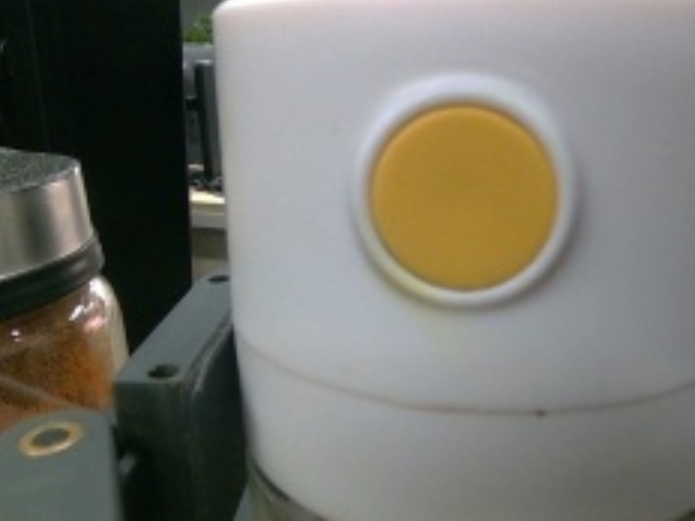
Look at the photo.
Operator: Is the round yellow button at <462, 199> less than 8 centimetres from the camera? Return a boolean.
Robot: true
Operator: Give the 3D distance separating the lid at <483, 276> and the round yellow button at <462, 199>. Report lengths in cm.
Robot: About 0.7 centimetres, straight-line.
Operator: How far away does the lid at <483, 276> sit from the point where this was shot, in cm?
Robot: Roughly 5.2 centimetres from the viewpoint.
